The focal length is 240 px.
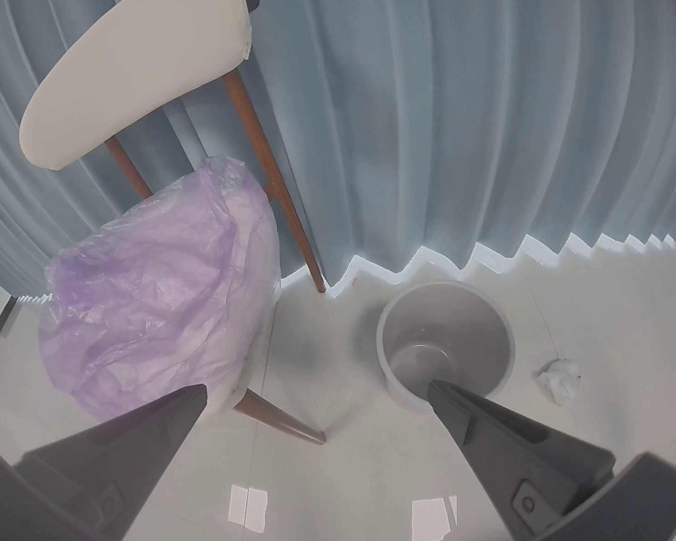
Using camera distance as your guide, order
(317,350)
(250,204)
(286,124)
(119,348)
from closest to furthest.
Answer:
(119,348) < (250,204) < (286,124) < (317,350)

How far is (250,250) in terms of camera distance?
0.711 ft

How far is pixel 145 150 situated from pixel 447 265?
0.911m

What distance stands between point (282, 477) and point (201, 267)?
0.525 metres

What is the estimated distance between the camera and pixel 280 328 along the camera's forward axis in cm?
68.5

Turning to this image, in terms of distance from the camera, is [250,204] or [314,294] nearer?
[250,204]

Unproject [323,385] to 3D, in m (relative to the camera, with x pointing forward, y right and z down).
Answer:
(0.561, -0.033, 0.289)

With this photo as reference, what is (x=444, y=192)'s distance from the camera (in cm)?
58.2

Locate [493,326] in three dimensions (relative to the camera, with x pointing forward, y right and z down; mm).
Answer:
(378, 277, 97)

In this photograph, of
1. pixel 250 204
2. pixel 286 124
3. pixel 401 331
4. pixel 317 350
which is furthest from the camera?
pixel 317 350

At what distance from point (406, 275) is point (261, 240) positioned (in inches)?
23.48

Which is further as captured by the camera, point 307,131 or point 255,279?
point 307,131

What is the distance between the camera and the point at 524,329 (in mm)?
564

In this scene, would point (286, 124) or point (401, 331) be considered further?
point (401, 331)

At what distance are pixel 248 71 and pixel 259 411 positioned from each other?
493 mm

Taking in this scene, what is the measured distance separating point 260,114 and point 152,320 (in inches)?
14.70

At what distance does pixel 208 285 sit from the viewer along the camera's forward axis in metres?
0.179

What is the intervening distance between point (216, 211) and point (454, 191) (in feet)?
1.795

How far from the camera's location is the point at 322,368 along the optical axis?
1.939 ft

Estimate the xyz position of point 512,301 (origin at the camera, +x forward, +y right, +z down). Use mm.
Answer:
(622, 520, 92)

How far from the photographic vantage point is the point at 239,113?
1.068ft

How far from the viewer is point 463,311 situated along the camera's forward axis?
1.449 ft

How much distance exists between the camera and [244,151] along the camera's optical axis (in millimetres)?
438
